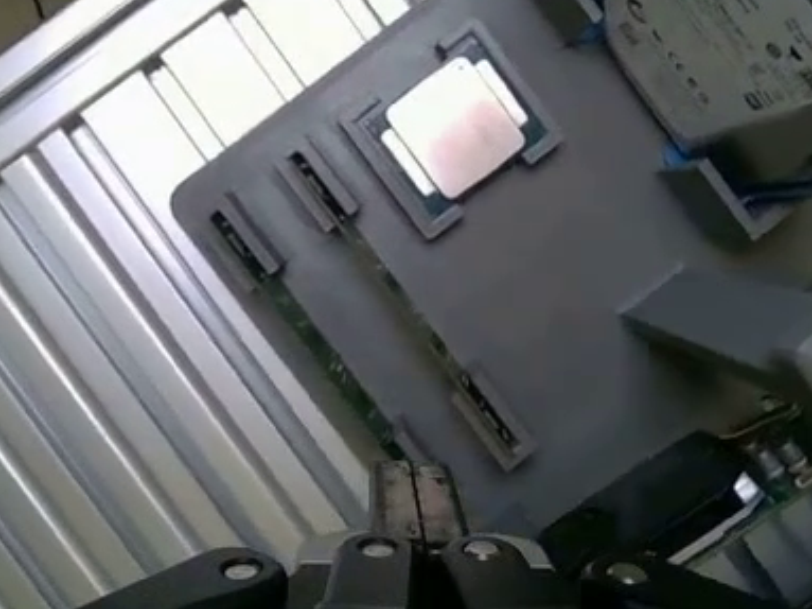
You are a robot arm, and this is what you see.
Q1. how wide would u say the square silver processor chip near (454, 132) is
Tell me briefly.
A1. Somewhere near 1.9 inches.

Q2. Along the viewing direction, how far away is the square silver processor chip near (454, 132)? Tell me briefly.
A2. Around 12.1 inches.

